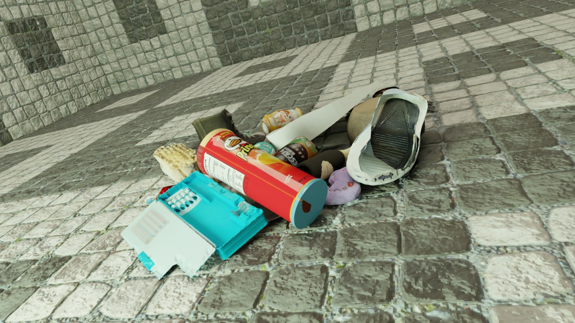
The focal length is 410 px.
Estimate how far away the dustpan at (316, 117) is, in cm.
95.1
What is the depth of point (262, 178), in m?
0.620
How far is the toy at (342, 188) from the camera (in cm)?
68.8
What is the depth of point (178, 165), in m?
0.990
